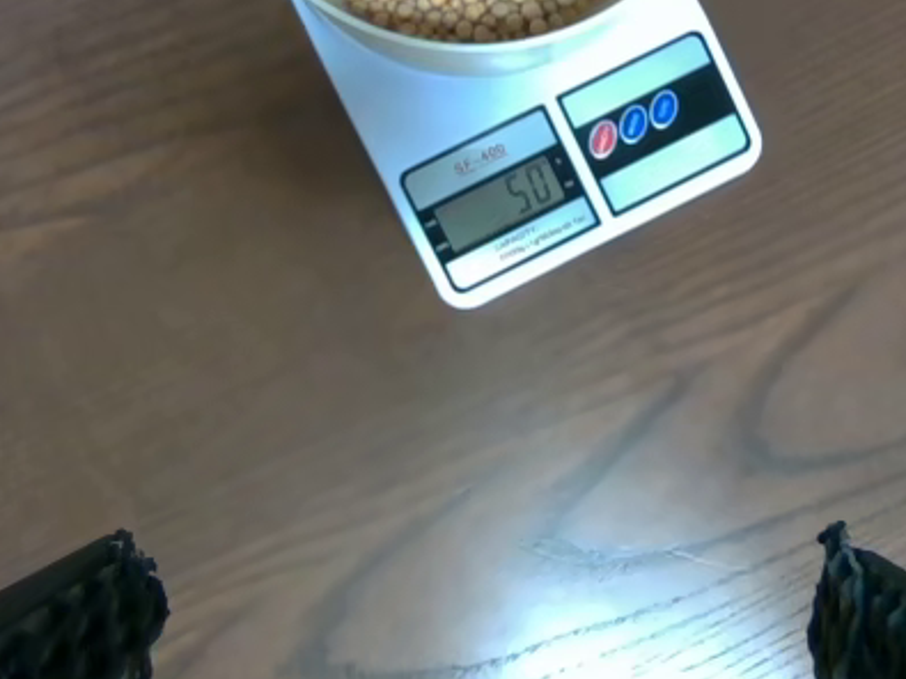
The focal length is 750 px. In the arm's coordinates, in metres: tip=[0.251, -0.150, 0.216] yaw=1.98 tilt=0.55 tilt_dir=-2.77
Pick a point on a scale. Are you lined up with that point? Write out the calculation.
Scale: pixel (542, 157)
Spot straight below the gripper: (480, 458)
Gap right in the image ≈ 0.024 m
Gap up in the image ≈ 0.126 m
Image right, in the arm's axes = (cos(yaw), sin(yaw)) = (cos(1.98), sin(1.98)) = (-0.398, 0.917)
Image up, in the arm's axes = (-sin(yaw), cos(yaw)) = (-0.917, -0.398)
Move = gap right × image right + gap up × image up = 0.024 × (-0.398, 0.917) + 0.126 × (-0.917, -0.398) = (-0.125, -0.028) m
Target = tip + move = (0.251, -0.150) + (-0.125, -0.028) = (0.126, -0.178) m
Distance to move = √((-0.125)² + (-0.028)²) = 0.128 m
Lined up (within 0.02 m)? 0.128 ≥ 0.02, so no
